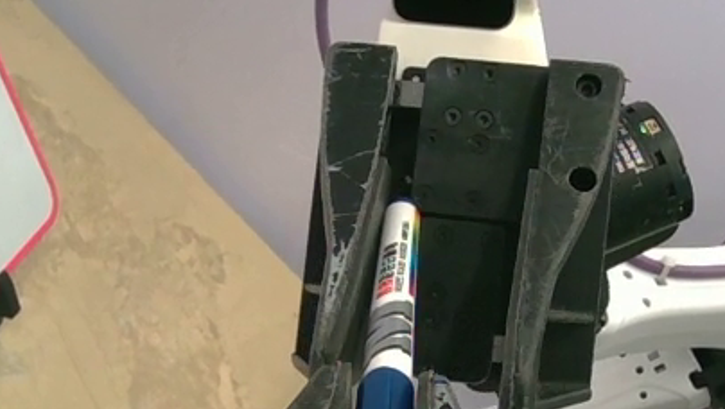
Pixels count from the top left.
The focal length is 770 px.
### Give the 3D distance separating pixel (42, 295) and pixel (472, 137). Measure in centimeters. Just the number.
45.9

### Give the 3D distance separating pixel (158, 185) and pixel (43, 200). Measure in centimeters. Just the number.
19.5

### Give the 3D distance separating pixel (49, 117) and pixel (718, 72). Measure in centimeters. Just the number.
61.8

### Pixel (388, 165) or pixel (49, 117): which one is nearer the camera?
pixel (388, 165)

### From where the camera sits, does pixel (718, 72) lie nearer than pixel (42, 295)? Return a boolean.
False

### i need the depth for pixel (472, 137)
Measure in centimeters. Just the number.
23.3

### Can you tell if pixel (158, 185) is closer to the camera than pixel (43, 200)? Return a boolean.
False

